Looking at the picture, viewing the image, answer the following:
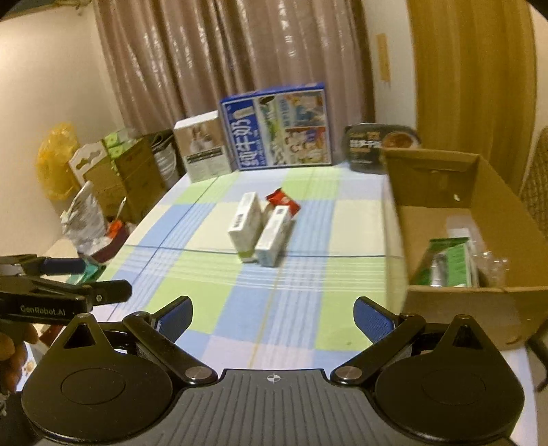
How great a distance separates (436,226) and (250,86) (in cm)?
134.6

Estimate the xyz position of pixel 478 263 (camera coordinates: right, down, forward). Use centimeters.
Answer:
(28.3, 3.7, 26.8)

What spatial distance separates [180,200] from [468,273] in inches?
26.04

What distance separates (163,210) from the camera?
0.649m

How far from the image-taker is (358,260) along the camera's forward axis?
0.398 metres

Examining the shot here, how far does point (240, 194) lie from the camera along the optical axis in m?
0.627

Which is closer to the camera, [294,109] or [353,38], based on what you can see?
[294,109]

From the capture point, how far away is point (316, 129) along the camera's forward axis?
607mm

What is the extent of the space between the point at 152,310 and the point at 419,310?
0.391 metres

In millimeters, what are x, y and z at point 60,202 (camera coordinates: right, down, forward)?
(-1319, -216, 1187)

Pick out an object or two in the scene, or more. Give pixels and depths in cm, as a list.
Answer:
- open cardboard box [462,305]: 18.0 cm
- green packet [445,261]: 27.7 cm

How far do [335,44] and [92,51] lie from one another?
1.733 metres

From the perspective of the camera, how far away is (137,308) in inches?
15.62

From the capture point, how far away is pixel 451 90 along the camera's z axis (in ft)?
1.687

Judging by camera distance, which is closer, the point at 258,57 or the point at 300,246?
the point at 300,246

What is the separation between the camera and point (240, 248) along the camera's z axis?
424 millimetres

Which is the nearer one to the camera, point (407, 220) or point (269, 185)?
point (407, 220)

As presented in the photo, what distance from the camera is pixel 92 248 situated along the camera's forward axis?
975mm
